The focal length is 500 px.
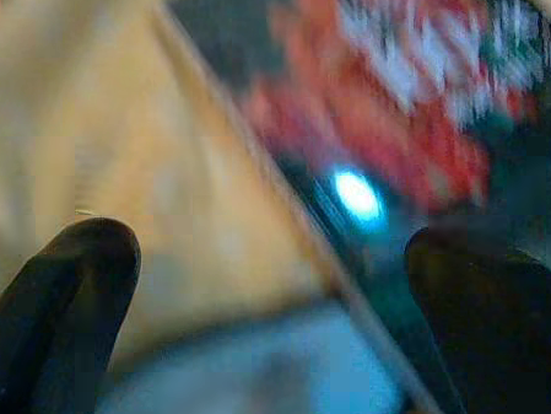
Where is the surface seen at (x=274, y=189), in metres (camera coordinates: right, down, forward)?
(-0.001, -0.005, 0.144)

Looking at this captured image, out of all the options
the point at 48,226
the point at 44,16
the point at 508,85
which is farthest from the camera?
the point at 508,85

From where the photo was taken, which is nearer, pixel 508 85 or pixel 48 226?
pixel 48 226

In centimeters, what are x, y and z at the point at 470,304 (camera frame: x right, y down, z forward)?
(3.1, 1.5, 8.2)

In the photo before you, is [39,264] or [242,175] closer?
[39,264]

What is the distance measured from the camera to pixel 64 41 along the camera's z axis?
0.147 metres

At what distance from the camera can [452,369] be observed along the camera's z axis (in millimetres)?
90

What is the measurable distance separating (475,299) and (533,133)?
0.116 m

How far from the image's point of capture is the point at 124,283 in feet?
0.310

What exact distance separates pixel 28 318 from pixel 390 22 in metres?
0.159

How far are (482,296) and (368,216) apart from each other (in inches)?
2.78

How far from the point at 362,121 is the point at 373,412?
85 mm

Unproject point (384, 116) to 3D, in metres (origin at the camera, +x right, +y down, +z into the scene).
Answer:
(0.034, -0.029, 0.161)

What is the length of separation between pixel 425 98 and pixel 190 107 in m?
0.078

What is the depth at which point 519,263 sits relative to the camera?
7.7 cm

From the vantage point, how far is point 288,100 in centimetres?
15.5

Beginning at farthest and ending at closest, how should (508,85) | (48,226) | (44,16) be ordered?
(508,85)
(44,16)
(48,226)

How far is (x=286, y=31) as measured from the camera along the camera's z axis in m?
0.166

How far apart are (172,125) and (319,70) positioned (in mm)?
53

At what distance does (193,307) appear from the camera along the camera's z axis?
0.132 meters

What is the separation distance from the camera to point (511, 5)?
0.198 meters

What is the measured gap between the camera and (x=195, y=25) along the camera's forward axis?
160 millimetres

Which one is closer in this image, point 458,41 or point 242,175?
point 242,175
